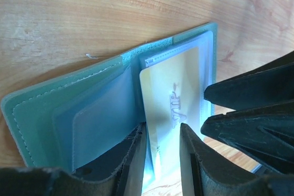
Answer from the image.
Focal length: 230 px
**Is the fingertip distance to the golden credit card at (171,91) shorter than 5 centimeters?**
Yes

